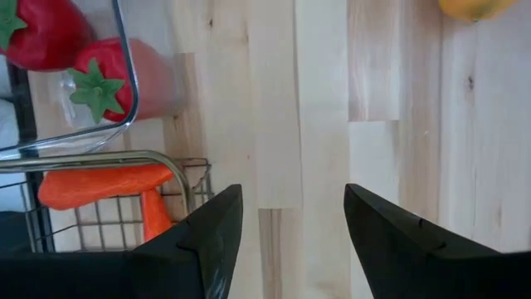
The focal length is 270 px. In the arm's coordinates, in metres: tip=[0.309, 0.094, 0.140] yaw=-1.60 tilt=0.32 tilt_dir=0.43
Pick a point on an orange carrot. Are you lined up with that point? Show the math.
Orange carrot: at (72, 188)
Where the gripper would land: (303, 161)
Offset right in the picture ≈ -0.208 m
Offset up in the picture ≈ -0.025 m
Picture right, in the arm's axes = (cos(yaw), sin(yaw)) = (cos(-1.60), sin(-1.60)) = (-0.029, -1.000)
Picture up, in the arm's axes = (-sin(yaw), cos(yaw)) = (1.000, -0.029)
Move = offset right × picture right + offset up × picture up = -0.208 × (-0.029, -1.000) + (-0.025) × (1.000, -0.029) = (-0.019, 0.209) m
Target = tip + move = (0.309, 0.094) + (-0.019, 0.209) = (0.290, 0.303) m
Length of the move = √((-0.019)² + 0.209²) = 0.210 m
Lined up (within 0.02 m)? 0.210 ≥ 0.02, so no
